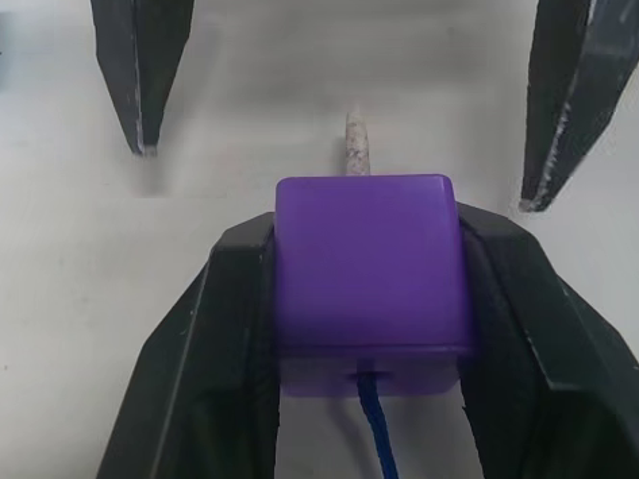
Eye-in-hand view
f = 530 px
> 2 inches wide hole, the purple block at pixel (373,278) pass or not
yes
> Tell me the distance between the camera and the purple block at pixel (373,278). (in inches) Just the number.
3.0
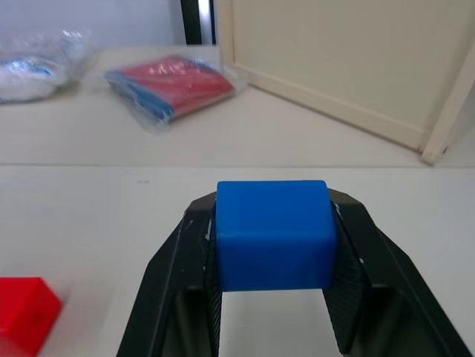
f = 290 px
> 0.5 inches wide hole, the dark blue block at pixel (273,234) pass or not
no
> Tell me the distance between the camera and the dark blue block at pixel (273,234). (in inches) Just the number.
2.7
